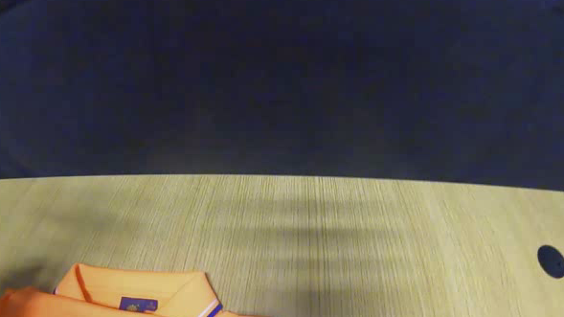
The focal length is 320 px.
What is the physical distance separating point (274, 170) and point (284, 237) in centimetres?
10.0

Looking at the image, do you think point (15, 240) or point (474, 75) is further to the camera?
point (15, 240)

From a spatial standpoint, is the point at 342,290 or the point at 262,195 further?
the point at 262,195

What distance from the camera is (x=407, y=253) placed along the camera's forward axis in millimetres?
272

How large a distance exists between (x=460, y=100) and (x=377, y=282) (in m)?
0.208

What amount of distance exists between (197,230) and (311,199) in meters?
0.130

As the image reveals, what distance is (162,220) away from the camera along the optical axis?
0.315m

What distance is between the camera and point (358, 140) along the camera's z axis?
311 millimetres

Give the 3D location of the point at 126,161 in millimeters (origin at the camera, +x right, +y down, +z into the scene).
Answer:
(-198, -3, 361)

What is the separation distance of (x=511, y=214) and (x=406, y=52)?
0.272 m

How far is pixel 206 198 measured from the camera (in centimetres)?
34.4

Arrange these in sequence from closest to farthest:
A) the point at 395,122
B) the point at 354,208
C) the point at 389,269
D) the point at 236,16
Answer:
the point at 236,16, the point at 389,269, the point at 395,122, the point at 354,208

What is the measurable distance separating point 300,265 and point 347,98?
178 mm

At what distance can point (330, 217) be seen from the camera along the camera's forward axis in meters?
0.315

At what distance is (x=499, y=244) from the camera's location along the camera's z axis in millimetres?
274

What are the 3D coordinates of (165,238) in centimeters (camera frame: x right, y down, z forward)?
(-12.1, 9.1, 29.1)

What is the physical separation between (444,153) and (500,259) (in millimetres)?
146

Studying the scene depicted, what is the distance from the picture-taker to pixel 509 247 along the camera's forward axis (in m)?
0.269

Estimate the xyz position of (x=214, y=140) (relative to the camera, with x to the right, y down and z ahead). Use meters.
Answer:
(-0.072, -0.024, 0.327)

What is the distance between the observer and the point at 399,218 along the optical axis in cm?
31.2

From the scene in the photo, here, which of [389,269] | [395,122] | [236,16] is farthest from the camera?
[395,122]

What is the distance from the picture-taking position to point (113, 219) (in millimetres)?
316

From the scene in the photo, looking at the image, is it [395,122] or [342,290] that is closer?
[342,290]
